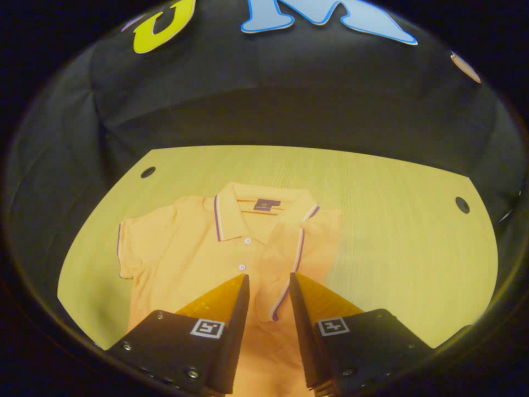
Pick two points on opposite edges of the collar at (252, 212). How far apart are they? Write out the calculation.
Physical size ~ 15.5 cm
Opposite edges: (214, 210), (309, 217)
Size in the image = sqrt((309 - 214)**2 + (217 - 210)**2) = 95 px
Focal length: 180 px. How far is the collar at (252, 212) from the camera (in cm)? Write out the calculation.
Depth = focal length * physical size / size in the image = 180 * 15.5 / 95 = 29.4 cm
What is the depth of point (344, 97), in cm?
33.5
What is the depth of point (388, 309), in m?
0.146
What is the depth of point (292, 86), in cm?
35.3
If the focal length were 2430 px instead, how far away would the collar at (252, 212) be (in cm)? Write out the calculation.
Depth = focal length * physical size / size in the image = 2430 * 15.5 / 95 = 396.5 cm
